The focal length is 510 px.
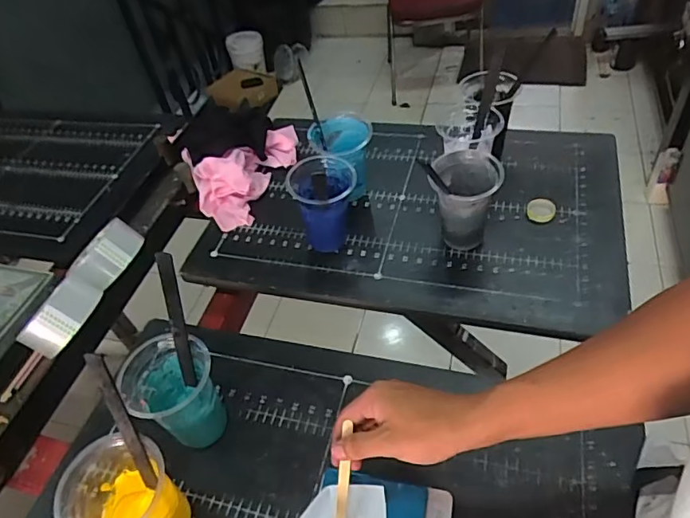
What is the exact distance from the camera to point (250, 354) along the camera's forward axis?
0.620m

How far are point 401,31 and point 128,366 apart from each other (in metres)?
2.193

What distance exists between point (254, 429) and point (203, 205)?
1.307 feet

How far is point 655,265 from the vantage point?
1.576 meters

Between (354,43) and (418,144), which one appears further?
(354,43)

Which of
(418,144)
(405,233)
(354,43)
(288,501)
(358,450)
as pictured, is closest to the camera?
(358,450)

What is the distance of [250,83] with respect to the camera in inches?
99.73

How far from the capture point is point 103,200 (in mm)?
878

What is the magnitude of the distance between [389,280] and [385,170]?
0.229 metres

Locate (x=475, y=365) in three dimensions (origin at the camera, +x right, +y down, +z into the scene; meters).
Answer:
(0.288, 0.235, 1.133)

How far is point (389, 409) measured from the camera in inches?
16.92

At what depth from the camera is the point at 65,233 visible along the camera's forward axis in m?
0.831

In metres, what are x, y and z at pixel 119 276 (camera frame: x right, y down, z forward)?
(-0.303, 0.024, 0.686)

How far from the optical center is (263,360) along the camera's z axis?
0.619 m

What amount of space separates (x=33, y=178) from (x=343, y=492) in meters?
0.855

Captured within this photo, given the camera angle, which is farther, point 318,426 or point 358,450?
point 318,426

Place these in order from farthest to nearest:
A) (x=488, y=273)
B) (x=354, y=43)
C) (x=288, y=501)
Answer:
(x=354, y=43) → (x=488, y=273) → (x=288, y=501)

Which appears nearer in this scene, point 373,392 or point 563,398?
point 563,398

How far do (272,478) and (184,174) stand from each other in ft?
1.675

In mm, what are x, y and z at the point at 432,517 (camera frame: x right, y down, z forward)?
(81, 239, 473)

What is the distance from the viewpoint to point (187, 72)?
249.8cm

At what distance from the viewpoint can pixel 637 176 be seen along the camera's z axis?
1.691 m

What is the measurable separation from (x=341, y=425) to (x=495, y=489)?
0.166 metres
